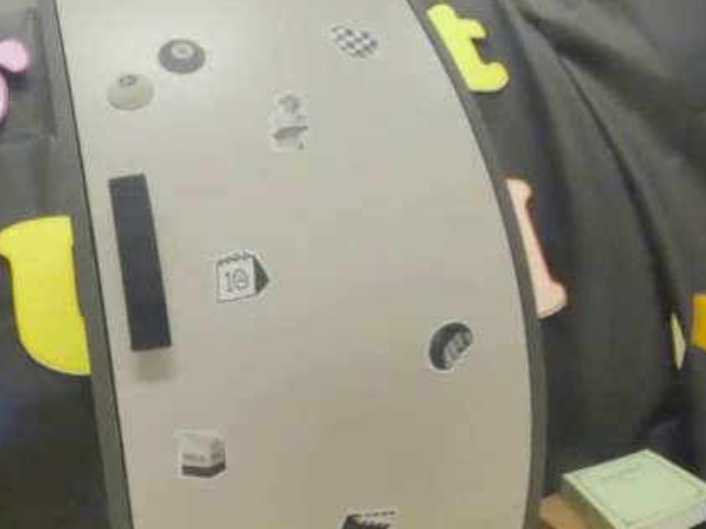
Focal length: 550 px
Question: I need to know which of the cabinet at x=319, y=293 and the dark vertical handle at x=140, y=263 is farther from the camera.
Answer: the cabinet

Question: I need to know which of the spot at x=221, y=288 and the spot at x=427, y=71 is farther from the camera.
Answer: the spot at x=427, y=71

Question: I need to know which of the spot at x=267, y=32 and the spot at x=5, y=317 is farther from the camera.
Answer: the spot at x=5, y=317

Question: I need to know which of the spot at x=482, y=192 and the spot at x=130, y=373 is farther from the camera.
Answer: the spot at x=482, y=192

